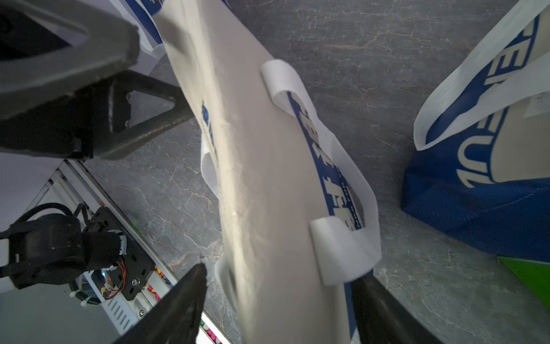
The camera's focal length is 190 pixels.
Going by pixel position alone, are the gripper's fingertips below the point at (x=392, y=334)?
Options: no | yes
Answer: no
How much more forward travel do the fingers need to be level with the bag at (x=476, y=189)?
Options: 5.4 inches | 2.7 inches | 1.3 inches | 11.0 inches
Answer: 2.7 inches
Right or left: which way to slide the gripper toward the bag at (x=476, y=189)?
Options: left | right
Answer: right
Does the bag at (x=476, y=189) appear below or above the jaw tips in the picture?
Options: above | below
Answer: above
